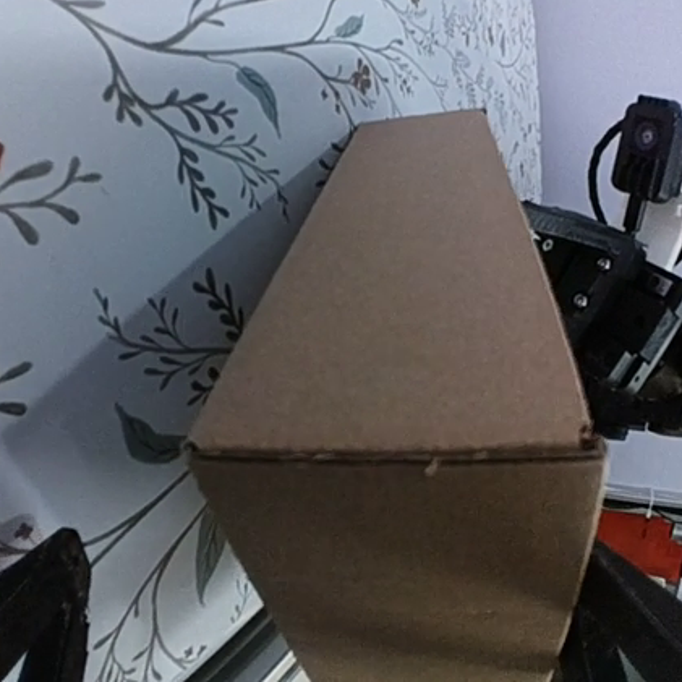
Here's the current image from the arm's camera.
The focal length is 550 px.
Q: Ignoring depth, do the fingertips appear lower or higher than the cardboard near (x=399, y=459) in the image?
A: lower
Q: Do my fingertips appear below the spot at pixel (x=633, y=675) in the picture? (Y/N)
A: N
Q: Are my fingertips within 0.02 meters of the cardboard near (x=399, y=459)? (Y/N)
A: N
